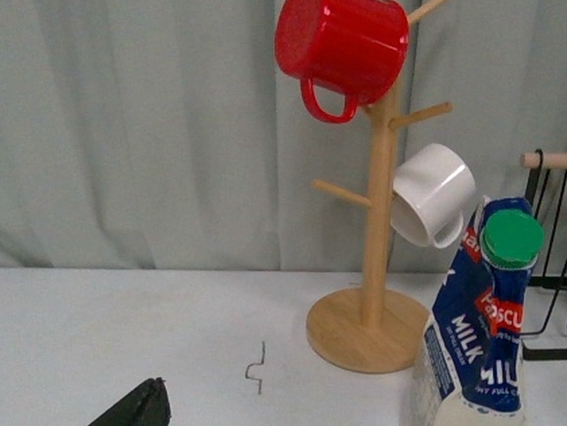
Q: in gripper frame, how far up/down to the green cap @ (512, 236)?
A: Down by 5.7 centimeters
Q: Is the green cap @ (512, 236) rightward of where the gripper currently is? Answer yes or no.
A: Yes
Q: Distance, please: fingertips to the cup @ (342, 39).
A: 30.7 centimeters
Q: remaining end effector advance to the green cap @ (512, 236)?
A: 17.7 centimeters
